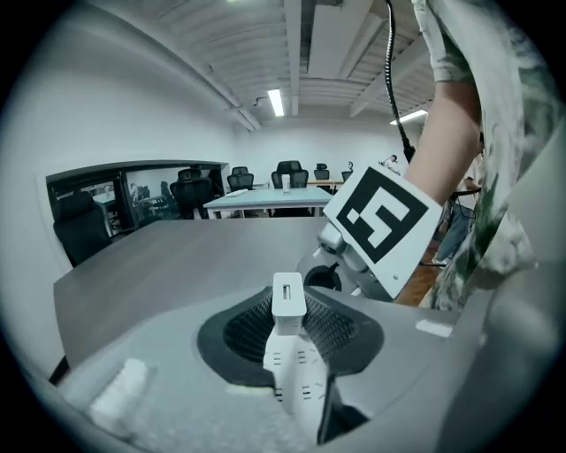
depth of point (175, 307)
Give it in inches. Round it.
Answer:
7 inches.
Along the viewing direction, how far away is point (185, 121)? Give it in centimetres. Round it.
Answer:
145 centimetres.
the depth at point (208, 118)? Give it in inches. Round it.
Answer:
77 inches.
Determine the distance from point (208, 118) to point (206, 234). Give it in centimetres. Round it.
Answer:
278 centimetres.
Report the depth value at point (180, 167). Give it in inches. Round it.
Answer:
68 inches.
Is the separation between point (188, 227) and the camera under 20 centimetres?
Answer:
No.
